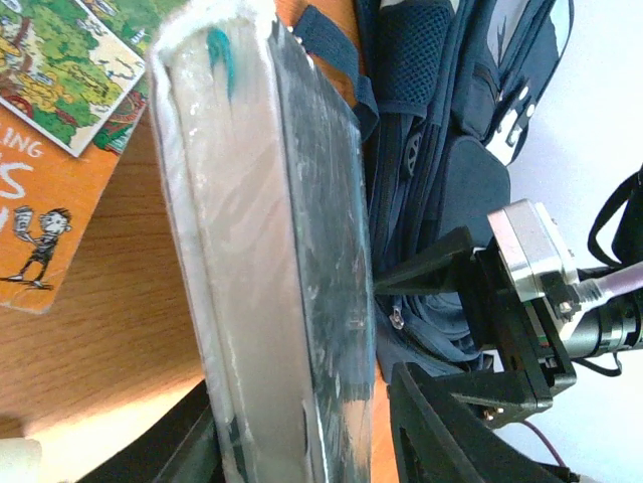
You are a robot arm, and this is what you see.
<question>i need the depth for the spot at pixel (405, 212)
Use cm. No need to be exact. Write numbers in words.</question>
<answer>thirty-one centimetres</answer>
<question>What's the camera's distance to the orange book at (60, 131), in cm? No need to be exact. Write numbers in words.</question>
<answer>eleven centimetres</answer>
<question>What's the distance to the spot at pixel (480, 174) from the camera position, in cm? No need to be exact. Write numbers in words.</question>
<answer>thirty-eight centimetres</answer>
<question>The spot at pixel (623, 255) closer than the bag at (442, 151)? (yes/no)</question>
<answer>yes</answer>
